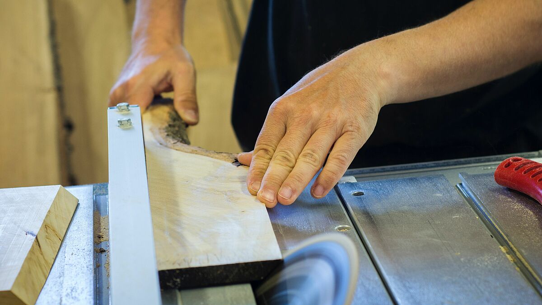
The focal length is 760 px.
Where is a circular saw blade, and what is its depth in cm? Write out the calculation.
Pixel: (314, 274)
Opposite edges: (257, 297), (357, 254)
Apparent size = √((357 − 257)² + (297 − 254)²) = 109 px
Real size ≈ 11.7 cm
Depth = focal length × real size ÷ apparent size = 760 × 11.7 ÷ 109 = 81.6 cm
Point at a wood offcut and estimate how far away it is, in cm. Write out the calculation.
Pixel: (203, 213)
Opposite edges: (146, 111), (245, 282)
Apparent size = √((245 − 146)² + (282 − 111)²) = 198 px
Real size ≈ 24.3 cm
Depth = focal length × real size ÷ apparent size = 760 × 24.3 ÷ 198 = 93.3 cm
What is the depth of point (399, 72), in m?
1.091
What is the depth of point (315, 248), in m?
0.834
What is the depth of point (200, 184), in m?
1.014
